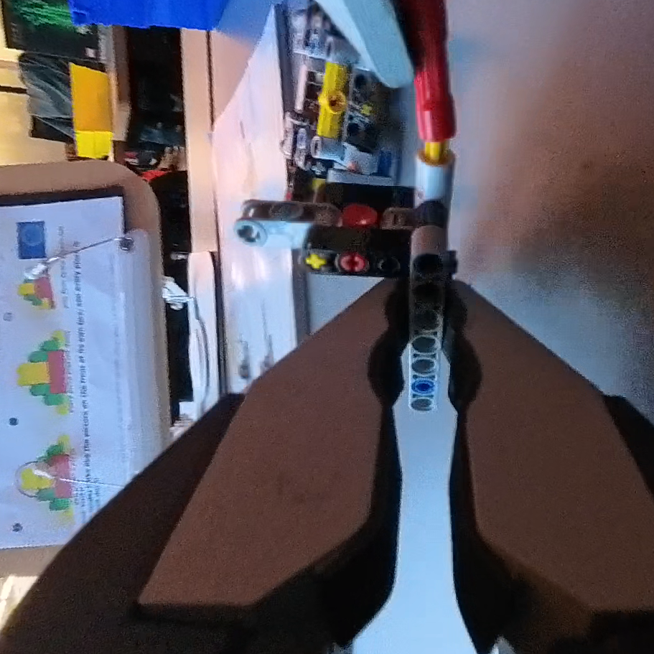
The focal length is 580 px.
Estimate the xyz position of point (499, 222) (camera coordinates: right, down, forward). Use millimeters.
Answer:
(48, -29, 152)

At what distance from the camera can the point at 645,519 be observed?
67 millimetres

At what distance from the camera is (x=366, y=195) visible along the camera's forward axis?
137 millimetres

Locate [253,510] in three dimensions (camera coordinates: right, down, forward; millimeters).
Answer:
(-8, 24, 78)

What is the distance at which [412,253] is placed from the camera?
112mm

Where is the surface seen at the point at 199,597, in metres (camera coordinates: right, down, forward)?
(-0.013, 0.031, 0.068)

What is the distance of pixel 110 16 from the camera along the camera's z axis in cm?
47.9

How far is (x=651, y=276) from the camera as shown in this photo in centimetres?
10.5

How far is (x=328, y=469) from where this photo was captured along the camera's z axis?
8.2cm

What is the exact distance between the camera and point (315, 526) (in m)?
0.074

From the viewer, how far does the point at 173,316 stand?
32.41 inches

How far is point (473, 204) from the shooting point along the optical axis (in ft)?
0.537
